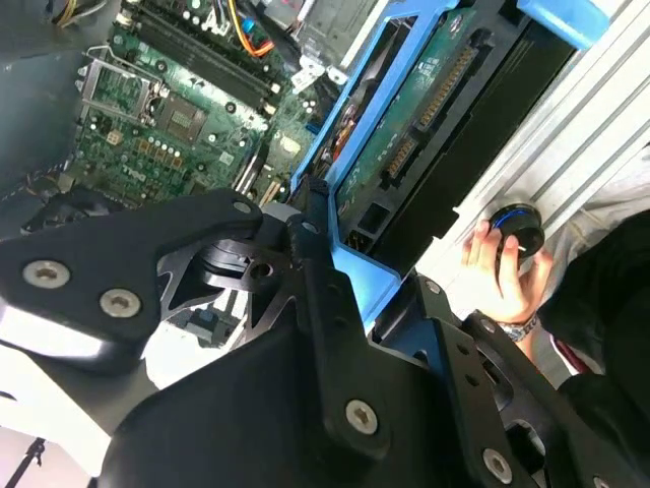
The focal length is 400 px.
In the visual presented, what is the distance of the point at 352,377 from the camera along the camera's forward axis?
0.227 ft

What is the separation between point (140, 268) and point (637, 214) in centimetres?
87.1

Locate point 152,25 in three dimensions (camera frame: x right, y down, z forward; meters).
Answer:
(-0.156, -0.198, 0.365)

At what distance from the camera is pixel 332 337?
0.076 metres

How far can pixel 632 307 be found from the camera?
667 mm

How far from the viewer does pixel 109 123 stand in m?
0.413

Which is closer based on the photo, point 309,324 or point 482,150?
point 309,324

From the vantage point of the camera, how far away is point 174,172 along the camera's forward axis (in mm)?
444

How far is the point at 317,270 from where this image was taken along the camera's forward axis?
0.094 meters

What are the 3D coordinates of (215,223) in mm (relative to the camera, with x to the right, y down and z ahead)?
(-26, -5, 100)

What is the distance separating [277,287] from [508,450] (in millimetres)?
63

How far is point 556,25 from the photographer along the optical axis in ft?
0.326

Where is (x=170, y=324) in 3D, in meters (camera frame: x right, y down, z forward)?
(-0.134, 0.073, 0.353)

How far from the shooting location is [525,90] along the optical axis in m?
0.108

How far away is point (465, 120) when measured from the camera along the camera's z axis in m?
0.113

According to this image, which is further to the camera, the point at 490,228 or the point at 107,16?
the point at 490,228

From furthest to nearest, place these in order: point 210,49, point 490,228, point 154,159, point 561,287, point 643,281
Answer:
point 561,287, point 643,281, point 490,228, point 154,159, point 210,49

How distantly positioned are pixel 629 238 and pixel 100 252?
2.817 ft

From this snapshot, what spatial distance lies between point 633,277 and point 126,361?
84.0 cm

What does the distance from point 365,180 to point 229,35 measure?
304mm

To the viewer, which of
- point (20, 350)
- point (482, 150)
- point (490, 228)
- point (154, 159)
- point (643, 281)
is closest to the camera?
point (20, 350)

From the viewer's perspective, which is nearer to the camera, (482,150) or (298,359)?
(298,359)
